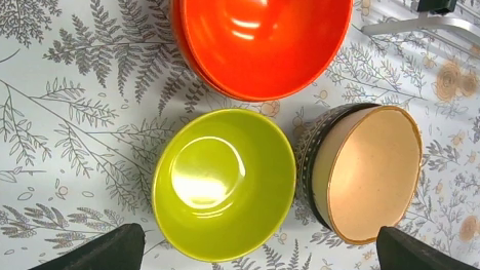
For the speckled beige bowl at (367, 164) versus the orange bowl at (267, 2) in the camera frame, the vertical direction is down.
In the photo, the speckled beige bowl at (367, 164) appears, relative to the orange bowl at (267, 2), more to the right.
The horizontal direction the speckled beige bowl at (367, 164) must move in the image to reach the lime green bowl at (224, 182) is left.
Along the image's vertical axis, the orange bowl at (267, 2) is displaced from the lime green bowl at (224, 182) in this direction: up.
